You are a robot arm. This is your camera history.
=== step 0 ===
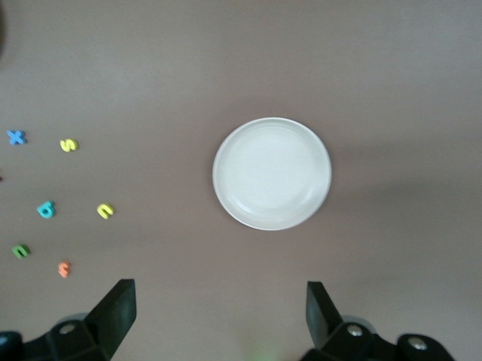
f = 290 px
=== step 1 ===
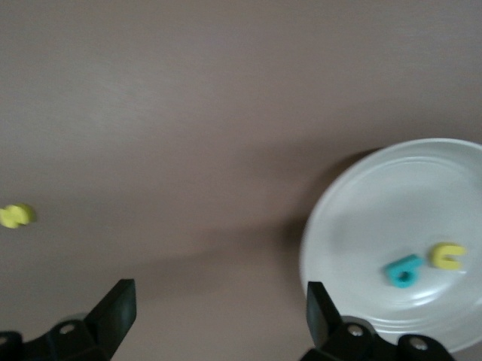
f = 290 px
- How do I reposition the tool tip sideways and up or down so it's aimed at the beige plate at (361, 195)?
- 0.114 m right, 0.037 m up
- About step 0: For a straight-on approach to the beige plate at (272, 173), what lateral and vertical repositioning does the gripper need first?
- 0.066 m right, 0.033 m up
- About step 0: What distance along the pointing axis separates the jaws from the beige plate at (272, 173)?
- 0.356 m
